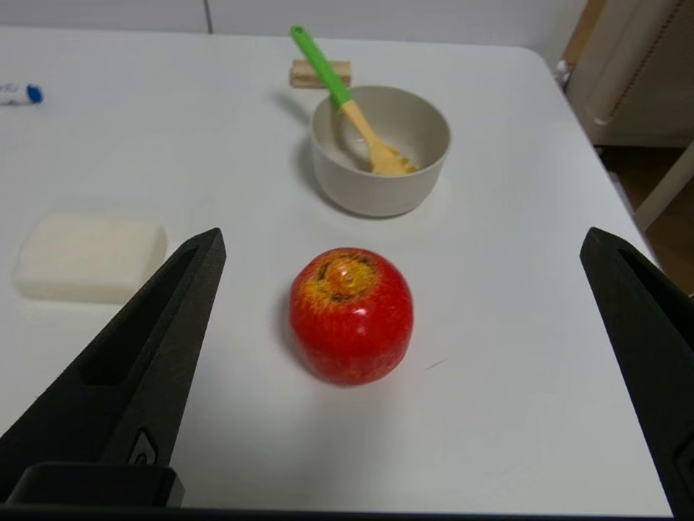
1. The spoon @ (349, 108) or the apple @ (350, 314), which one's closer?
apple
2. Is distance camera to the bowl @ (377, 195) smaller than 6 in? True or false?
false
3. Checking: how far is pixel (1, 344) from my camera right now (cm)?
30.2
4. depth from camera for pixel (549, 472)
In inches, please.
10.8
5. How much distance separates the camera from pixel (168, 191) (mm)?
398
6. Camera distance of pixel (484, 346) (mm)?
326
